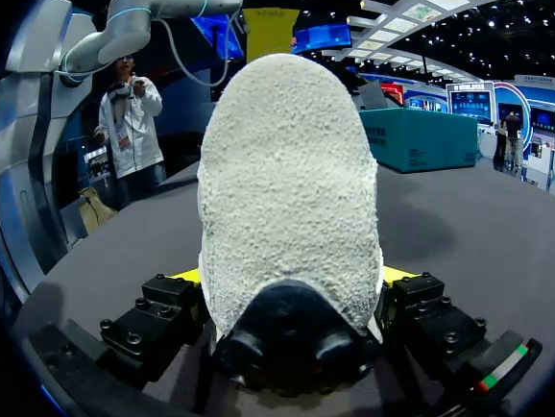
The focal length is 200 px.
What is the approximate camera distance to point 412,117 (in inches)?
12.51

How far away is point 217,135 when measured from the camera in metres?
0.067

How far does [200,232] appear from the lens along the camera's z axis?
0.241 meters

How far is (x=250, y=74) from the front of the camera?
6.2cm

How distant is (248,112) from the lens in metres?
0.064

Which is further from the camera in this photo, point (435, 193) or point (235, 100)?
point (435, 193)

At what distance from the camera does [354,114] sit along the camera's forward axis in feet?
0.213

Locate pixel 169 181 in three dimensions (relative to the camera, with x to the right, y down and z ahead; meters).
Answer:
(-0.326, -0.076, 0.549)

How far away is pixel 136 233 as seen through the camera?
246 millimetres

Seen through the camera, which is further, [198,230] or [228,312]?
[198,230]

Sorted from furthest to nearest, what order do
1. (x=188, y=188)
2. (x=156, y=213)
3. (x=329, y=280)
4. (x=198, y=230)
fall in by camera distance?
(x=188, y=188), (x=156, y=213), (x=198, y=230), (x=329, y=280)

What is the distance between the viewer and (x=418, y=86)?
4439 millimetres

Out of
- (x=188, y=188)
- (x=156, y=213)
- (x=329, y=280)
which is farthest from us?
(x=188, y=188)

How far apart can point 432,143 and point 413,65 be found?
7273 millimetres

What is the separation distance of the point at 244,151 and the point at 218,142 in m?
0.011

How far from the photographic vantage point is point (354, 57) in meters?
4.527

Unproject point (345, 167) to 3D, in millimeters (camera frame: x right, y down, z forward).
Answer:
(23, -14, 65)

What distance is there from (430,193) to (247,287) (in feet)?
1.062

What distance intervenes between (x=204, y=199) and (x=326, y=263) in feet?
0.155

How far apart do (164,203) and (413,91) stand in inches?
270.26

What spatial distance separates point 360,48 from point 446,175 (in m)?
6.569

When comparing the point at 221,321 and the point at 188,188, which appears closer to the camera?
the point at 221,321

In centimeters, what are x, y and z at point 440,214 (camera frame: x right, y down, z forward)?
(20.4, 1.2, 19.7)
